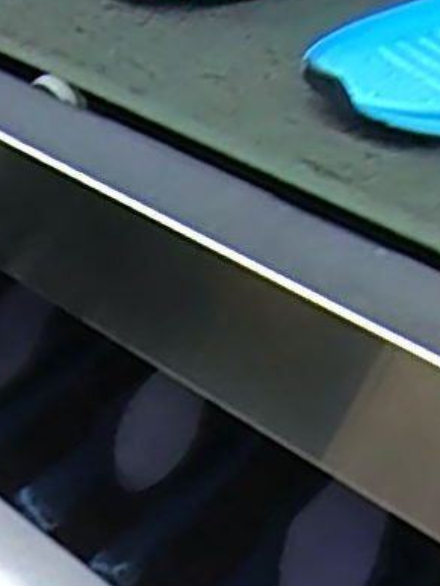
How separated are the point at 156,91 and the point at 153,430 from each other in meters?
0.453

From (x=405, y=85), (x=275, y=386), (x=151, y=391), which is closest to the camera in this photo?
(x=405, y=85)

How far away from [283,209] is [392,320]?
80 mm

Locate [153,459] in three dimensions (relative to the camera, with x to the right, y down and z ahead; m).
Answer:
(-0.062, 0.154, 0.836)

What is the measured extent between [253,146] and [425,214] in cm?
8.7

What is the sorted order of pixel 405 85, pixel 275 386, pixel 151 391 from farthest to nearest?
pixel 151 391, pixel 275 386, pixel 405 85

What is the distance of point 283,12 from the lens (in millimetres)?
514

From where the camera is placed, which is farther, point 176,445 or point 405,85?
point 176,445

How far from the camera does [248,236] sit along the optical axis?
373mm

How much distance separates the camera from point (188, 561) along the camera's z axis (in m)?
0.796

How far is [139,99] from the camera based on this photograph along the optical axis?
45.2 centimetres

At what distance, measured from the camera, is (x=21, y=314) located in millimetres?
944

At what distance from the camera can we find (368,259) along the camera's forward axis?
36.1 centimetres

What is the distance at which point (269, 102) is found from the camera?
0.453 metres

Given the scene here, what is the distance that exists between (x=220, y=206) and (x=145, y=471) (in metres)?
0.495

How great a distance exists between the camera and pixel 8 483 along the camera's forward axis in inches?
33.24

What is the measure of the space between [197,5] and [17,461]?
0.500m

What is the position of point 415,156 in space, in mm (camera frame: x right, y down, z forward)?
(86, -60, 421)

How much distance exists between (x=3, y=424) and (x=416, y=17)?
58.0 centimetres

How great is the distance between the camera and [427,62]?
0.452 meters

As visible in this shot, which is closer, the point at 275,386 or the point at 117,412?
the point at 275,386

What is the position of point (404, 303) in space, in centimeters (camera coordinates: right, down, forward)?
(6.6, 0.4, 33.9)
